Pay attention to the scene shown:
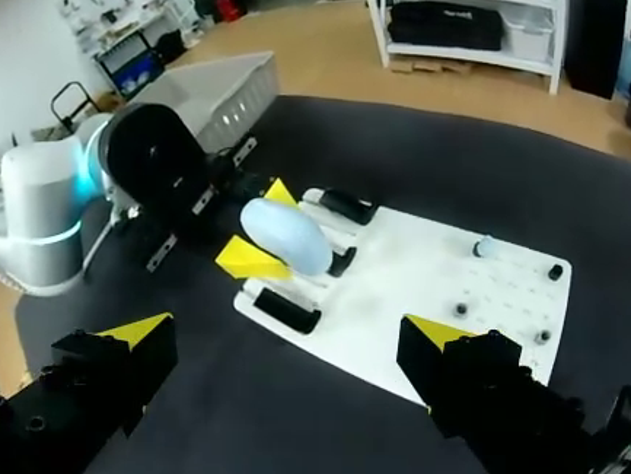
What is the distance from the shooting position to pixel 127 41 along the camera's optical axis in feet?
9.14

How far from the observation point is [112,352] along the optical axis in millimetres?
66

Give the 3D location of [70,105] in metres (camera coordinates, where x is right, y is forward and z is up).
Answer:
(-2.974, 2.620, 1.541)

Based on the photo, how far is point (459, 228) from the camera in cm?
28.0

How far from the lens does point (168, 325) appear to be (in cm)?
9.6

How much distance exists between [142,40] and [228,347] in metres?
4.18

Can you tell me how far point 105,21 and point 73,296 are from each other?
425.4 centimetres

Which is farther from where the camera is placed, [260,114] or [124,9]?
[124,9]

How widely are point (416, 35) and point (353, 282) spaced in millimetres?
1921

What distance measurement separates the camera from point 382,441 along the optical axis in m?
0.20

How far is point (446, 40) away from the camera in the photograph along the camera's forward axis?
1.49 meters

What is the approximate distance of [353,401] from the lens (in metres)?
0.23

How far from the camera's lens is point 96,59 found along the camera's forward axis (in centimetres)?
255.4

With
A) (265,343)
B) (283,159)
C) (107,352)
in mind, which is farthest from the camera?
(283,159)

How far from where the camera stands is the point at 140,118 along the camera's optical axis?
17.5 centimetres

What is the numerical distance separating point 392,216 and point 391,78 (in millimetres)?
1759

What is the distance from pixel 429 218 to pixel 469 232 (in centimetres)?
4.6

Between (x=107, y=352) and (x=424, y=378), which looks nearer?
(x=107, y=352)

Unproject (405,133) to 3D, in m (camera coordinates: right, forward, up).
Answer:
(0.118, 0.370, 0.131)

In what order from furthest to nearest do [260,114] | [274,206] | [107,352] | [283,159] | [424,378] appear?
[260,114] → [283,159] → [274,206] → [424,378] → [107,352]

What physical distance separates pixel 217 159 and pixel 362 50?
7.402 ft

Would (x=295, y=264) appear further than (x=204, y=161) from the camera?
No

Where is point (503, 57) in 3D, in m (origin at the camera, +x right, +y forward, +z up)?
(1.134, 1.342, 1.020)
